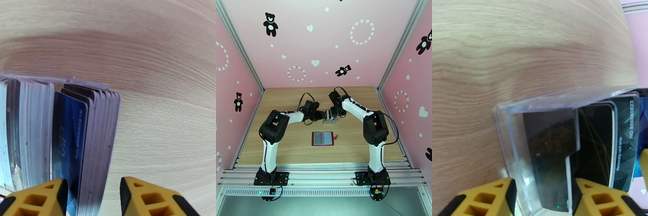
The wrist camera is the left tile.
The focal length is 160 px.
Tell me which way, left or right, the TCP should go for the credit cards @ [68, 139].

Left

